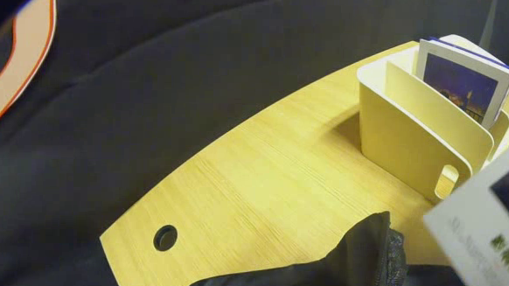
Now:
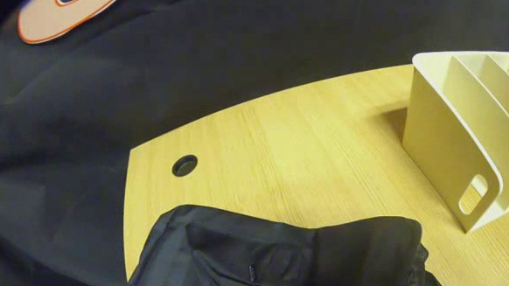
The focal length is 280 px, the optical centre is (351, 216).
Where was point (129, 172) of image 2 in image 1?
[111, 260]
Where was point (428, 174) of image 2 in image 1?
[398, 176]
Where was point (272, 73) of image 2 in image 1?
[212, 118]
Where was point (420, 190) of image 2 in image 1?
[396, 191]
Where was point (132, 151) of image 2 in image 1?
[102, 238]
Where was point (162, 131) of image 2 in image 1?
[123, 209]
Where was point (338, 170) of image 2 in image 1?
[316, 196]
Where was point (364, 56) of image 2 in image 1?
[292, 77]
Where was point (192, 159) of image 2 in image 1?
[170, 229]
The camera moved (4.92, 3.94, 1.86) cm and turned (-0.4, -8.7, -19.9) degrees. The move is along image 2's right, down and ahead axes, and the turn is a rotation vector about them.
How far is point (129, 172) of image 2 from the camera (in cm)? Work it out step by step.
In image 1: (111, 260)
Lens distortion: too large to triangulate
Estimated depth ~ 43.5 cm
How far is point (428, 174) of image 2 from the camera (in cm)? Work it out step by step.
In image 1: (398, 176)
Lens distortion: too large to triangulate
Estimated depth ~ 43.8 cm
